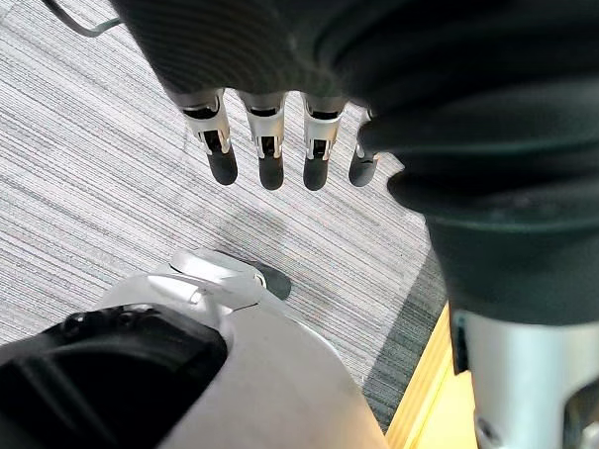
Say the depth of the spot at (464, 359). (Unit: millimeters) approx. 70 mm
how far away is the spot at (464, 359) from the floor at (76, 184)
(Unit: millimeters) approx. 609 mm
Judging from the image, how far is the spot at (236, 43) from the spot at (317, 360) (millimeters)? approx. 140 mm
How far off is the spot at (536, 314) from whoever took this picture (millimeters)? approx. 50 mm
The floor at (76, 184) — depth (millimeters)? approx. 507 mm
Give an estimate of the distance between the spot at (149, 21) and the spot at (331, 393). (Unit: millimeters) approx. 142 mm
